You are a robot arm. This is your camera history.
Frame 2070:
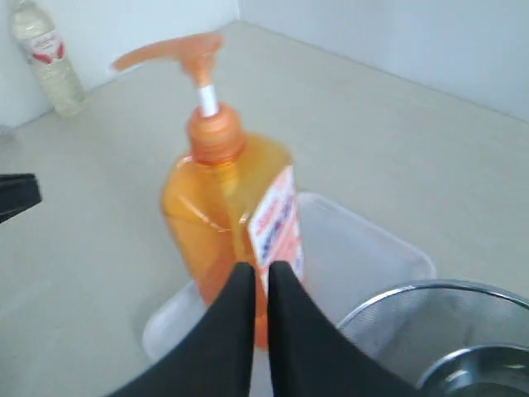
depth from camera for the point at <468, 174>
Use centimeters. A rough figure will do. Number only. 51
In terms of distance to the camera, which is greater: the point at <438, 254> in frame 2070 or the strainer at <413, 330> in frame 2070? point at <438, 254> in frame 2070
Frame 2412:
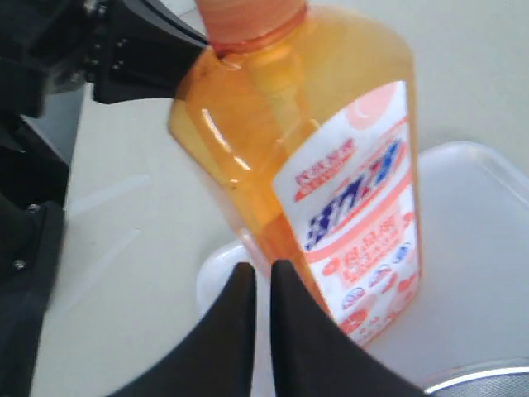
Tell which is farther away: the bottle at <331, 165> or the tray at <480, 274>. tray
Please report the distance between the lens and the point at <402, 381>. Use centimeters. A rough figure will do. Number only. 6
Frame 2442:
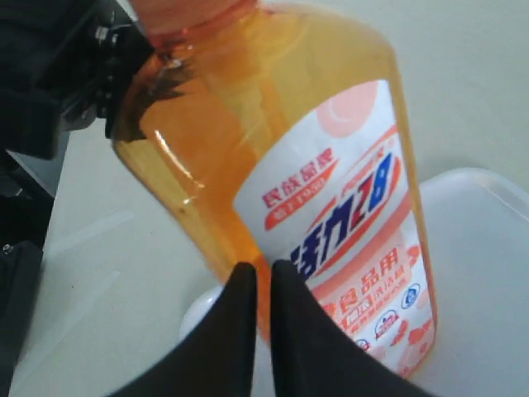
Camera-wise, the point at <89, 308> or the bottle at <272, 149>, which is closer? bottle at <272, 149>
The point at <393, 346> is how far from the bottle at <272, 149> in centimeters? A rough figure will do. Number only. 15
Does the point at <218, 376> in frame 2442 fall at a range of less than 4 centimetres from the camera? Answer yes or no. No.
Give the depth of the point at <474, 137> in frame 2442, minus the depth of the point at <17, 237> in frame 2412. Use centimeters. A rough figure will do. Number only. -9
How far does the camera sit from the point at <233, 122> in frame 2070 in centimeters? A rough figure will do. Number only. 26
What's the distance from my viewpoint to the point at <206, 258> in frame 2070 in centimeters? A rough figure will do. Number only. 30
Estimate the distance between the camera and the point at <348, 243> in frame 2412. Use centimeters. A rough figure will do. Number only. 19
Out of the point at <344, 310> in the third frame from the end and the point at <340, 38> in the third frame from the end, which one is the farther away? point at <340, 38> in the third frame from the end
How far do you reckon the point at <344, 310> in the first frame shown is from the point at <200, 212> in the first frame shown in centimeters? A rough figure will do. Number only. 21
